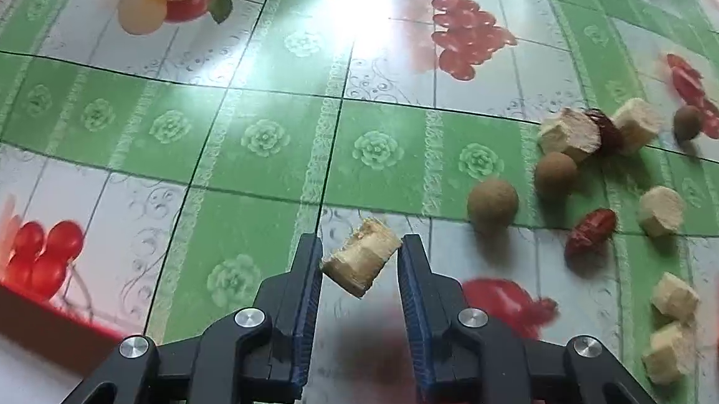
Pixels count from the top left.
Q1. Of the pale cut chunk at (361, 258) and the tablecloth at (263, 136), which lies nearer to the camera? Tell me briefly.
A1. Should be the pale cut chunk.

